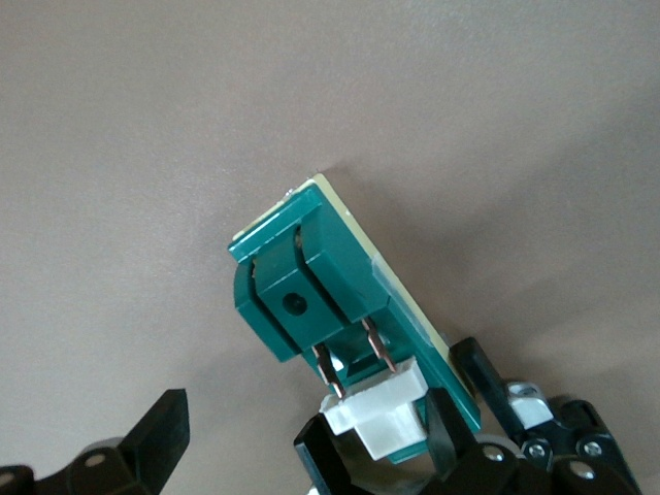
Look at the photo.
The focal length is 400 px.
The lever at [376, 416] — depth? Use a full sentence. In camera coordinates, the lever at [376, 416] has a depth of 14.5 cm.
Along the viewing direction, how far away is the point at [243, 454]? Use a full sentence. The point at [243, 454] appears at a camera distance of 22.3 cm.
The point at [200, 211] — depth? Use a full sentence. The distance between the lens and the point at [200, 211] is 17.9 cm.
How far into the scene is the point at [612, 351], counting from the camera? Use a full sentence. The camera sees the point at [612, 351] at a depth of 16.7 cm.
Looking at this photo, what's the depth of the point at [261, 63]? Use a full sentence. In this image, the depth of the point at [261, 63] is roughly 15.4 cm.
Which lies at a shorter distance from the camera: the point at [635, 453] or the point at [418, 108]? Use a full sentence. Between the point at [635, 453] and the point at [418, 108], the one closer to the camera is the point at [418, 108].
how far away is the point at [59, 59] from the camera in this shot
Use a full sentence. The camera is separated from the point at [59, 59] by 16.8 cm.
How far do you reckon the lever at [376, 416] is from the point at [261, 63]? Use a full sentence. The estimated distance from the point at [261, 63] to the lever at [376, 416] is 14.0 cm.
